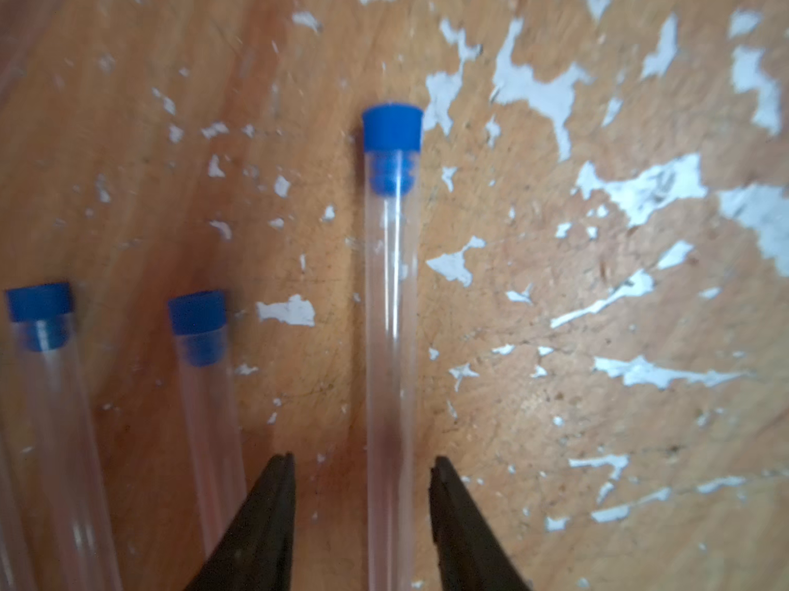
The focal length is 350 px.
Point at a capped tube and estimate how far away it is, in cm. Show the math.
Pixel: (391, 328)
Opposite edges: (365, 351), (415, 351)
Span in the image = 415 - 365 = 50 px
Actual span: about 1.6 cm
Distance from the camera = focal length * actual span / span in the image = 350 * 1.6 / 50 = 11.2 cm
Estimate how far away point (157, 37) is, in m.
0.11
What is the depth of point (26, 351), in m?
0.12
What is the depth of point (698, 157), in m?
0.09
